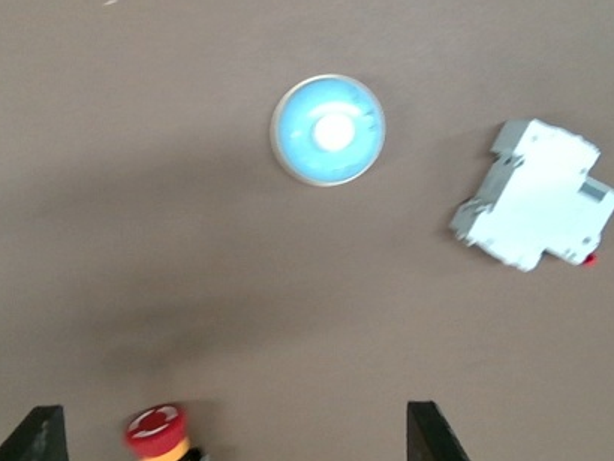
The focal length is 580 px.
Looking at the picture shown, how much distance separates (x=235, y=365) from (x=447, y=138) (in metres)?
0.19

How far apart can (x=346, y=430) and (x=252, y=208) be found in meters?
0.16

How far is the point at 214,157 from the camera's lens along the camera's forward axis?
1.131 ft

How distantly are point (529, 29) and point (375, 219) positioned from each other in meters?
0.14

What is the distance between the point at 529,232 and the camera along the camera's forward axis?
32.9cm

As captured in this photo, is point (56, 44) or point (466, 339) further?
point (466, 339)

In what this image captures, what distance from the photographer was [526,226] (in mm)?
328

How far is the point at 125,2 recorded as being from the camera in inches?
12.76

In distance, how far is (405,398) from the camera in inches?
14.98

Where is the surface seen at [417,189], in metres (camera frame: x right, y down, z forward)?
(0.066, -0.025, 0.356)

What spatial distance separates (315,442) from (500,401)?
0.402 feet

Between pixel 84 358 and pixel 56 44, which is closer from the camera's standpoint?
pixel 56 44

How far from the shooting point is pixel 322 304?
366mm

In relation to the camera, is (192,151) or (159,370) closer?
(192,151)

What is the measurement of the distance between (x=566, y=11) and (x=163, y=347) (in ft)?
1.04

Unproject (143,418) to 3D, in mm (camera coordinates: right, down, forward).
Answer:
(-103, 118, 363)

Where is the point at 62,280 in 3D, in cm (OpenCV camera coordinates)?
(-15.2, 3.1, 35.2)

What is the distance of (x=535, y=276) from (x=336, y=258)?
0.12m

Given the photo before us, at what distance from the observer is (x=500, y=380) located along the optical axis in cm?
38.2

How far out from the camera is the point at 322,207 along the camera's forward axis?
354 millimetres

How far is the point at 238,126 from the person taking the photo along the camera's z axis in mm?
342
